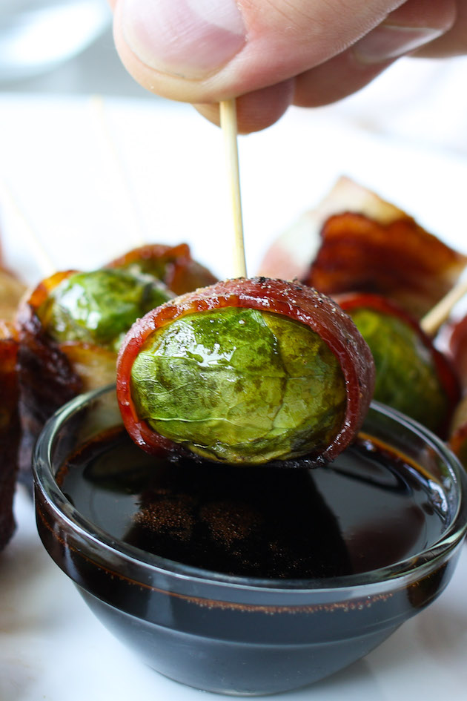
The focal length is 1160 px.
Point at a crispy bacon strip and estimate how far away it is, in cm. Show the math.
Location: (264, 302)
Endpoints: (119, 353), (364, 344)
Apparent size = sqrt((364 - 119)^2 + (353 - 344)^2) = 245 px
Real size ≈ 3.3 cm
Depth = focal length * real size / apparent size = 1160 * 3.3 / 245 = 15.6 cm
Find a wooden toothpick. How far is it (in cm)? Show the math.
Location: (233, 184)
Endpoints: (227, 101), (241, 276)
Apparent size = sqrt((241 - 227)^2 + (276 - 101)^2) = 176 px
Real size ≈ 2.6 cm
Depth = focal length * real size / apparent size = 1160 * 2.6 / 176 = 17.1 cm
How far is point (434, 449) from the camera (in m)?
0.19
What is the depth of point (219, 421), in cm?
15.9
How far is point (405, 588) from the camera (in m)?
0.15
